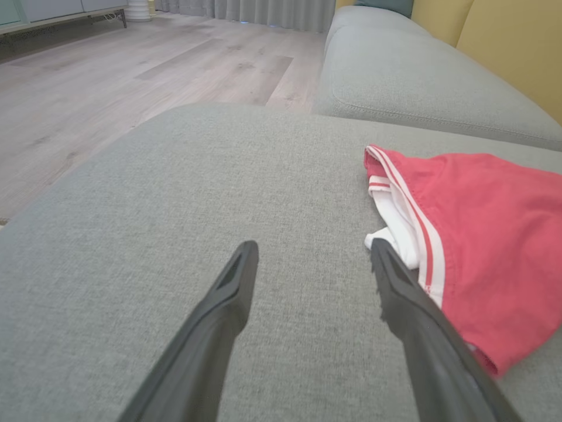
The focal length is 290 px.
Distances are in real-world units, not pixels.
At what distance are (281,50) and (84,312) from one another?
260.7 cm

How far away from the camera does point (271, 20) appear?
129.38 inches

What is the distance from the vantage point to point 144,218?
0.755 feet

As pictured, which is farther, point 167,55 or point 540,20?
point 167,55

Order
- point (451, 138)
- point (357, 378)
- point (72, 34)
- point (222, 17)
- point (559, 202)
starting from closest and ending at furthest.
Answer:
point (357, 378)
point (559, 202)
point (451, 138)
point (72, 34)
point (222, 17)

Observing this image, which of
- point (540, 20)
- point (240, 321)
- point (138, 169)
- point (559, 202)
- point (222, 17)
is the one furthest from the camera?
point (222, 17)

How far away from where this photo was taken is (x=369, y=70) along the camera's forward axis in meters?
0.68

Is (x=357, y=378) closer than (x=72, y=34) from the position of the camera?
Yes

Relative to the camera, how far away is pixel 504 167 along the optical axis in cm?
22.4

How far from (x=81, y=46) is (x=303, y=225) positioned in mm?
2514

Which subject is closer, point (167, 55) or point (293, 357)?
point (293, 357)

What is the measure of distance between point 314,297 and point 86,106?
1472mm

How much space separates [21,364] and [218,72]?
6.174ft

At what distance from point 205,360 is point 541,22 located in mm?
1182

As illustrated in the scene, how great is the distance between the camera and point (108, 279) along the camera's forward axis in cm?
18.8

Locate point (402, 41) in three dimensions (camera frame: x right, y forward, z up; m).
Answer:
(0.432, 0.994, 0.608)

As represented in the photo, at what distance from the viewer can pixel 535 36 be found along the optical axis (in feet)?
2.48

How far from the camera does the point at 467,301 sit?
15.0 cm

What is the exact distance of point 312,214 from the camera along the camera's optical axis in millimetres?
229

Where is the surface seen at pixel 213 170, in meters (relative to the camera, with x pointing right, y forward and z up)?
(-0.063, 0.279, 0.038)

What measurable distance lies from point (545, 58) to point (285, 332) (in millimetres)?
1031

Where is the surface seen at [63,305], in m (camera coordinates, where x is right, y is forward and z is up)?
(-0.128, 0.176, -0.056)

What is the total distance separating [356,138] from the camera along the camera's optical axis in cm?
34.3
